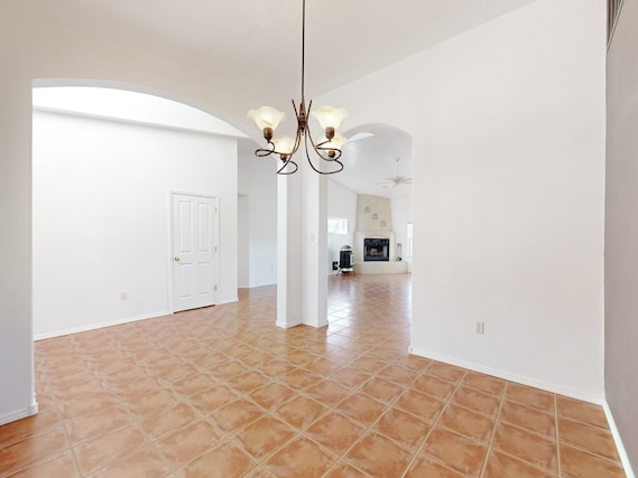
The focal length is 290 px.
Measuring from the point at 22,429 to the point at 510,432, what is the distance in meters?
3.15

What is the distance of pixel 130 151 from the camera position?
4.22 meters

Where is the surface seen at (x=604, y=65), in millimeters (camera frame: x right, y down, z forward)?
(2041, -1243, 2116)

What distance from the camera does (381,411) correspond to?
80.8 inches

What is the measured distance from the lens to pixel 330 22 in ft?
8.09

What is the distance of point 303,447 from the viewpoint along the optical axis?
5.56 ft

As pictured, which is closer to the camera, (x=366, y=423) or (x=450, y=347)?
(x=366, y=423)

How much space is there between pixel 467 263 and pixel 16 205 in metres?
3.60

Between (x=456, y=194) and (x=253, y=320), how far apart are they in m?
3.19

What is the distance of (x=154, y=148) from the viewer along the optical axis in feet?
14.5

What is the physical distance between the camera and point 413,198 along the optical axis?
10.0 ft

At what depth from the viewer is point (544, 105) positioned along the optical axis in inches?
92.1

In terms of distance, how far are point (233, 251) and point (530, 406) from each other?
15.3ft

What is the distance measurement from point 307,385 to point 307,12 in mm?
3073

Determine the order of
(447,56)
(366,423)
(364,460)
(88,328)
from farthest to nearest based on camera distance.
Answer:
(88,328) → (447,56) → (366,423) → (364,460)

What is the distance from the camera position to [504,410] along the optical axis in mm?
2091

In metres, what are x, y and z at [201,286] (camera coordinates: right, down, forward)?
(-2.05, 0.82, 4.93)

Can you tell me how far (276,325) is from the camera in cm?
402

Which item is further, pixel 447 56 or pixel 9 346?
pixel 447 56

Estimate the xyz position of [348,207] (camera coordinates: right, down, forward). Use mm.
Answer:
(1000, -1093, 10102)

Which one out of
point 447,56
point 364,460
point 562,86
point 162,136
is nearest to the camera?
point 364,460

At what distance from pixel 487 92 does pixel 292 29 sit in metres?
1.82

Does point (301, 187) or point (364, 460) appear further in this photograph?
point (301, 187)
